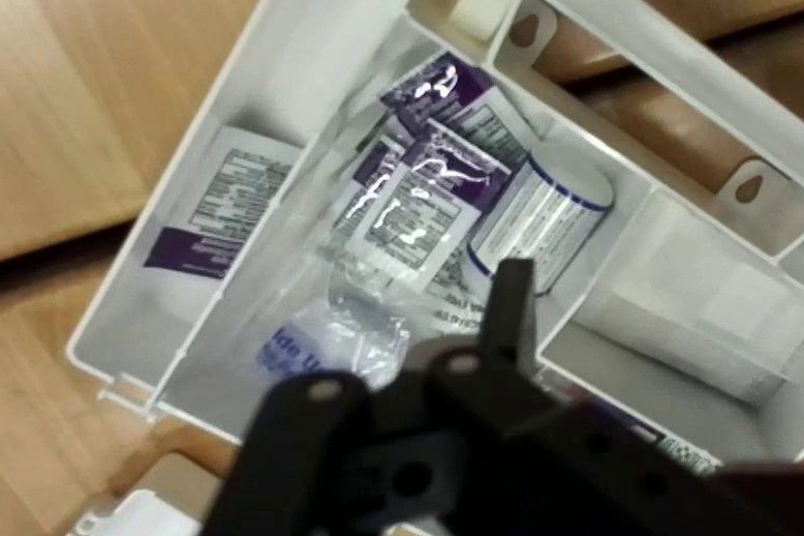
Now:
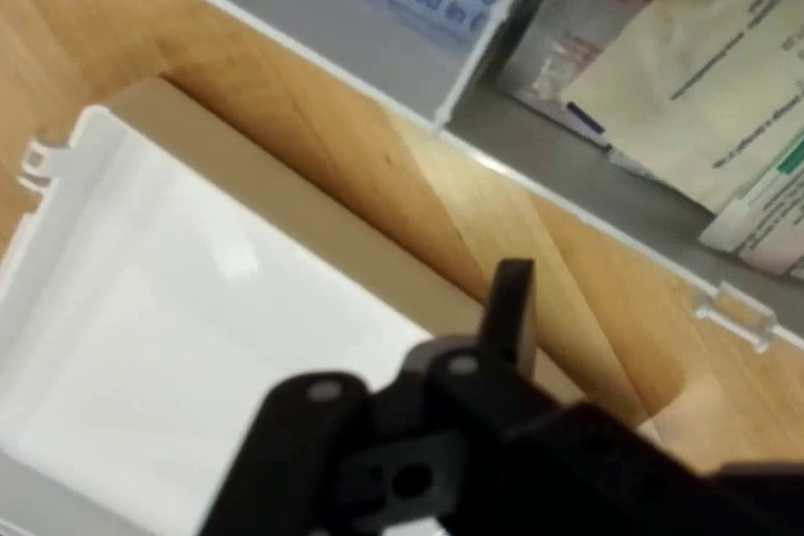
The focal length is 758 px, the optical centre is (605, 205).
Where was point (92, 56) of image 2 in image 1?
[125, 437]
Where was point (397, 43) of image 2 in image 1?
hidden
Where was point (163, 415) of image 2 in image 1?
out of view
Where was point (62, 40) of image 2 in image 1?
[104, 428]
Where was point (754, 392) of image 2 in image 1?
out of view
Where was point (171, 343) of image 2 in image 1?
out of view
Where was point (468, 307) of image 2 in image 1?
out of view
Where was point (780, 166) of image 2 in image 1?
hidden
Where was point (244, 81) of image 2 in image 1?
hidden
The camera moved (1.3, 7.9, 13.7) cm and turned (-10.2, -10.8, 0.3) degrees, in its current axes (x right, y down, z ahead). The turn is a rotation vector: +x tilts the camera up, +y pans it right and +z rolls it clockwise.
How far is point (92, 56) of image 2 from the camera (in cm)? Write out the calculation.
Same point in image 1: (125, 437)
Lens distortion: small
With the camera's turn undone = (125, 437) rotated by (10.2, 10.8, -0.3) degrees = (319, 283)
Parallax in x = 319 - 92 = 227 px
Pixels from centre = 319 - 605 = -286 px
Depth = (focal length * move right - pixels from centre * move ahead) / parallax = (758 * 1.3 - (-286) * 13.7) / 227 = (985.4 - (-3918.2)) / 227 = 4903.6 / 227 = 21.6 cm
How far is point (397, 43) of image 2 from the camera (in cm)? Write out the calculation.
Same point in image 1: hidden, so can't triangulate
Estimated depth ~ 17.5 cm
